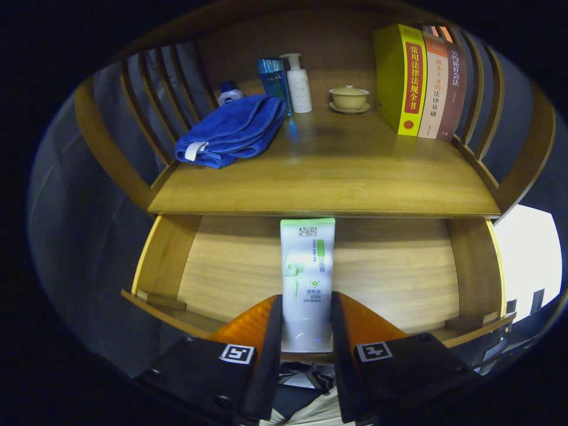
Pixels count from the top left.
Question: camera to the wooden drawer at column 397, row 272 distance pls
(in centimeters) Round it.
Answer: approximately 26cm

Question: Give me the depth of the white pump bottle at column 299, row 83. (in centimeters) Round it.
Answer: approximately 35cm

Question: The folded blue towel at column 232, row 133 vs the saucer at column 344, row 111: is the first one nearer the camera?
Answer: yes

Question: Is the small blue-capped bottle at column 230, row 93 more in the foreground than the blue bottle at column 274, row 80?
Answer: no

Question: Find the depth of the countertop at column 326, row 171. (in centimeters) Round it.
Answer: approximately 26cm

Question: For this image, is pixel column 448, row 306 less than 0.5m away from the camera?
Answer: yes

